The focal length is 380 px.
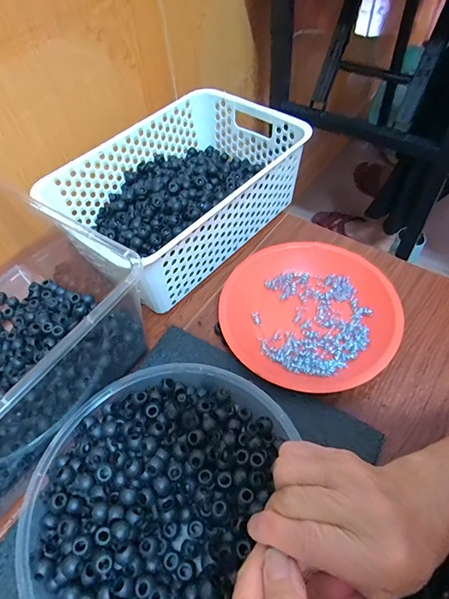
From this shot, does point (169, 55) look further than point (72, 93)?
Yes

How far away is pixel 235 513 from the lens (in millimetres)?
314

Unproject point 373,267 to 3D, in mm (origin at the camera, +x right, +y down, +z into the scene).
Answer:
(177, -38, 449)

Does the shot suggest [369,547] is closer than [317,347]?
Yes

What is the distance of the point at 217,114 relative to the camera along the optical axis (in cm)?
56.7

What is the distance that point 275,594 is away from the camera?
0.652 ft

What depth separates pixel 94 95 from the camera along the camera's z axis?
0.535 metres

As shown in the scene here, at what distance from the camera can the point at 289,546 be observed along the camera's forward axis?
0.210 metres

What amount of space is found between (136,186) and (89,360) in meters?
0.254

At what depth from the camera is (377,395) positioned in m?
0.387

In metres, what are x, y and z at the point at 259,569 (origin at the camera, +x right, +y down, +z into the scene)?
(0.020, 0.152, 0.212)

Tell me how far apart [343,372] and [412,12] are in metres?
1.258

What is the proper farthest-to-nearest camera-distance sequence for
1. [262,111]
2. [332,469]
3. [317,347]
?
[262,111] > [317,347] > [332,469]

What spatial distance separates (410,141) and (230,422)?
0.604 meters

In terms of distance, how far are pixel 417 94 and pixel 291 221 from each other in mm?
364

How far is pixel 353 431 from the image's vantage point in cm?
35.9

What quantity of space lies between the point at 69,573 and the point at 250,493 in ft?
0.480

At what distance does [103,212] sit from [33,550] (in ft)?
1.286

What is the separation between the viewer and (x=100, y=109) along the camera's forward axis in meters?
0.550

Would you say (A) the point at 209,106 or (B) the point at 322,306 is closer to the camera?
(B) the point at 322,306

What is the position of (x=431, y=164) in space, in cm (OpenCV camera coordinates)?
(36.9, -24.0, 67.1)

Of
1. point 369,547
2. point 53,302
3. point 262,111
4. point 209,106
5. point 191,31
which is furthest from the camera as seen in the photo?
point 191,31

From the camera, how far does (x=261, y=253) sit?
47.4 cm
